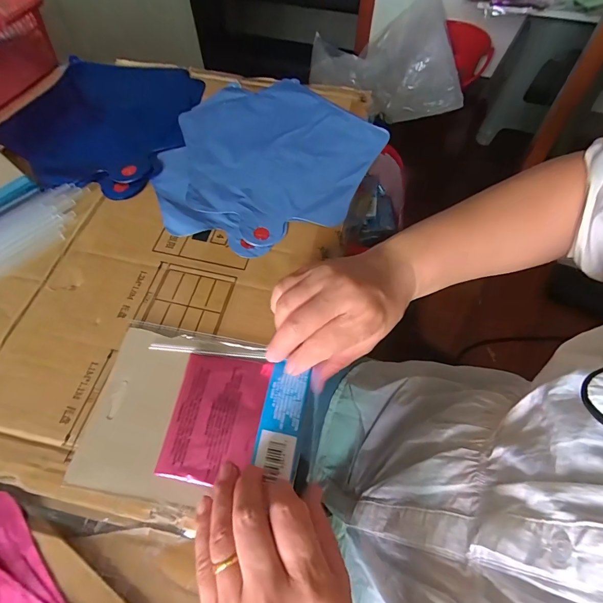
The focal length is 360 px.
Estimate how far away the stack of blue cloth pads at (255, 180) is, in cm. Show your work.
Edges: (317, 94), (231, 249)
Physical size ≈ 19.8 cm
Size in the image = √((317 − 231)² + (249 − 94)²) = 177 px
Depth = focal length × physical size ÷ size in the image = 360 × 19.8 ÷ 177 = 40.3 cm
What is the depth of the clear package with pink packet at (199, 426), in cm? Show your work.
Edges: (92, 410), (315, 457)
Physical size ≈ 16.8 cm
Size in the image = √((315 − 92)² + (457 − 410)²) = 228 px
Depth = focal length × physical size ÷ size in the image = 360 × 16.8 ÷ 228 = 26.5 cm
